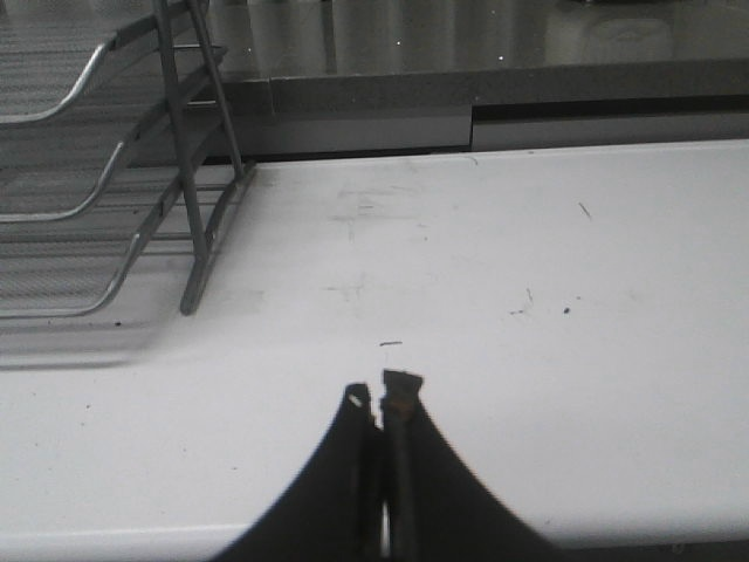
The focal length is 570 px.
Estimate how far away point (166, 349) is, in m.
0.40
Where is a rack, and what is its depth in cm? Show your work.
Location: (87, 198)
Opposite edges: (125, 24), (125, 276)
Apparent size = 276 − 24 = 252 px
Actual size ≈ 15.7 cm
Distance from the camera = focal length × actual size ÷ apparent size = 570 × 15.7 ÷ 252 = 35.5 cm
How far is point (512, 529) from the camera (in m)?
0.07
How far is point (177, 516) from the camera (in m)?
0.28
